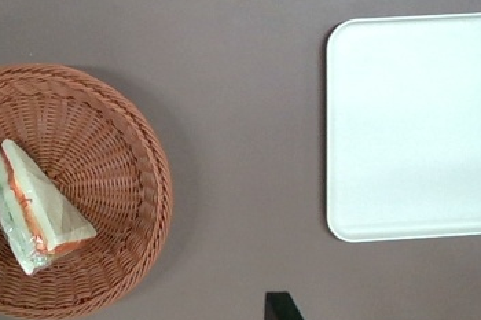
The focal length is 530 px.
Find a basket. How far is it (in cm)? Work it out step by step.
Position in the image: (101, 133)
Opposite edges: (38, 65), (38, 319)
Span in pixels = 319 − 65 = 254 px
Real span ≈ 28.8 cm
Distance = focal length × real span / span in pixels = 530 × 28.8 / 254 = 60.1 cm
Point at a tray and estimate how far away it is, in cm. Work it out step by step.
Position in the image: (470, 125)
Opposite edges: (464, 14), (476, 234)
Span in pixels = √((476 − 464)² + (234 − 14)²) = 220 px
Real span ≈ 26.7 cm
Distance = focal length × real span / span in pixels = 530 × 26.7 / 220 = 64.3 cm
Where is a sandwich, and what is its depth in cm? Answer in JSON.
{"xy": [35, 213], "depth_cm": 53.6}
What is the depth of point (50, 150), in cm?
61.1
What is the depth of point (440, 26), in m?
0.605
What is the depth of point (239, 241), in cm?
65.2
